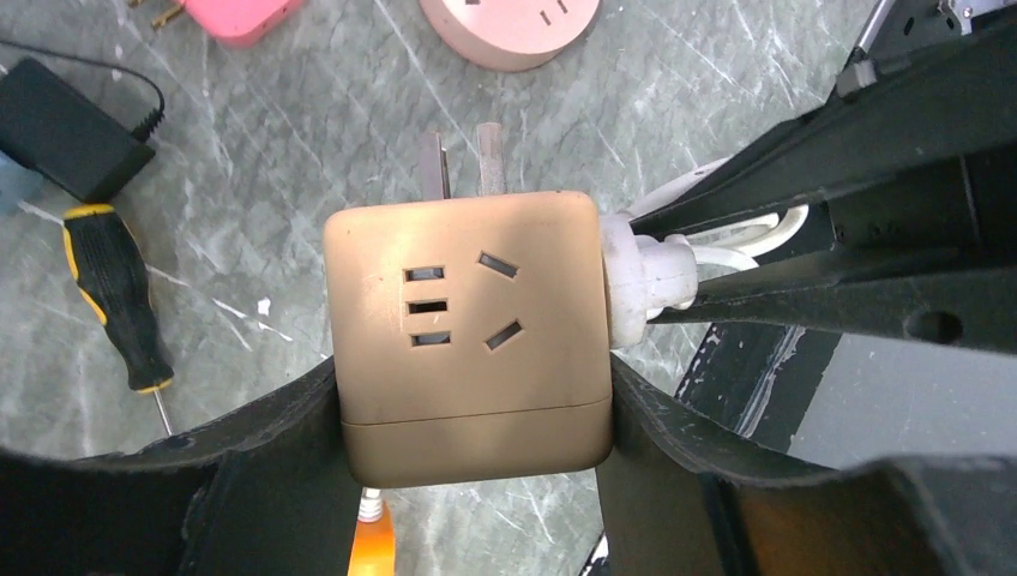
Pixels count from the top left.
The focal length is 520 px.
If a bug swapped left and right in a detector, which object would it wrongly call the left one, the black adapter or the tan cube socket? The tan cube socket
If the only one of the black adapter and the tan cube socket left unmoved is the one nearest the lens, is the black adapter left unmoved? No
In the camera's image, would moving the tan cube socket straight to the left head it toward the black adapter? Yes
